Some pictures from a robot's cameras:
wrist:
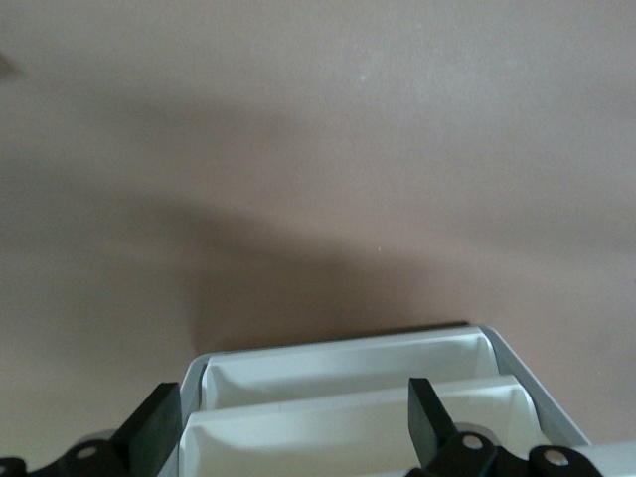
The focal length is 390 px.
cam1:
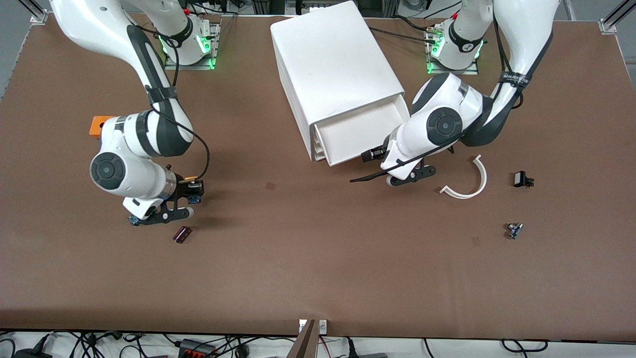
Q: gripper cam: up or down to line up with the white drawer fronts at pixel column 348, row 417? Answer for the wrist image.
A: Down, in the camera frame.
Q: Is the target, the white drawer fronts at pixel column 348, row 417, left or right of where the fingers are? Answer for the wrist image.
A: Easy: right.
